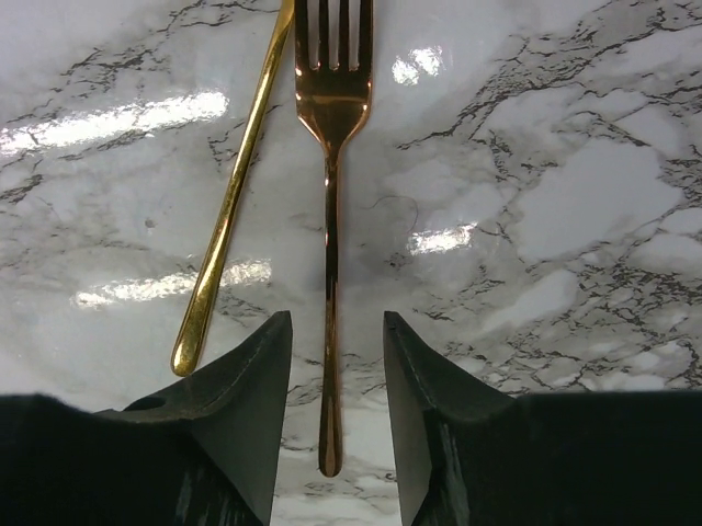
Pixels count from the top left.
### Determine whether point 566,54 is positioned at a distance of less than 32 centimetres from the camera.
yes

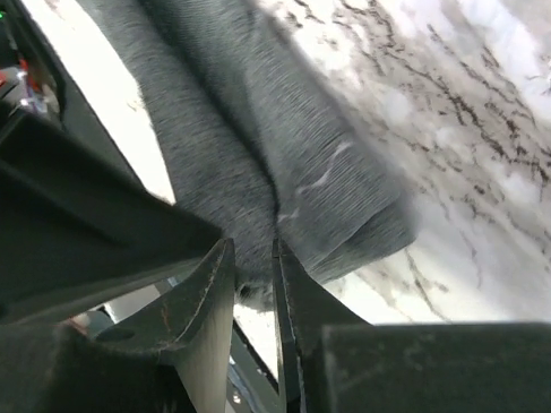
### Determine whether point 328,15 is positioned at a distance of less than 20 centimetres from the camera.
yes

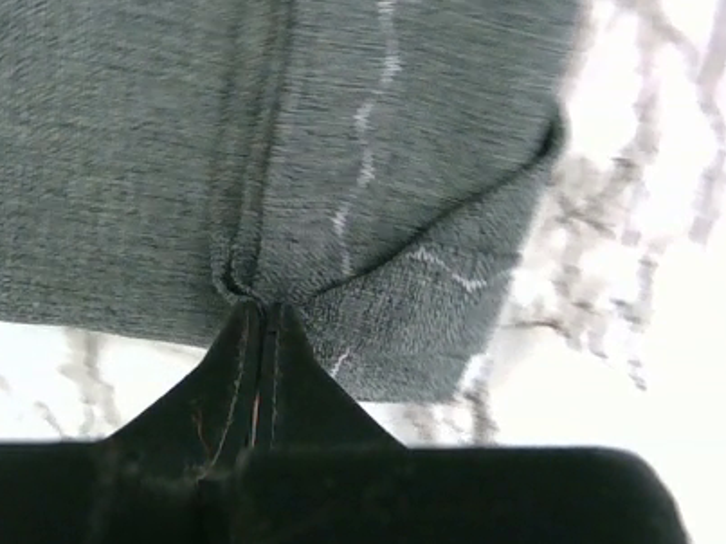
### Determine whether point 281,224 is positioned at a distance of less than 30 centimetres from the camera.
yes

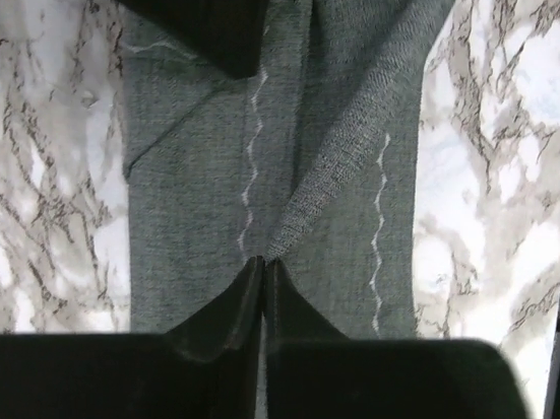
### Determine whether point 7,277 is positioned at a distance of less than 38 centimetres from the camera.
yes

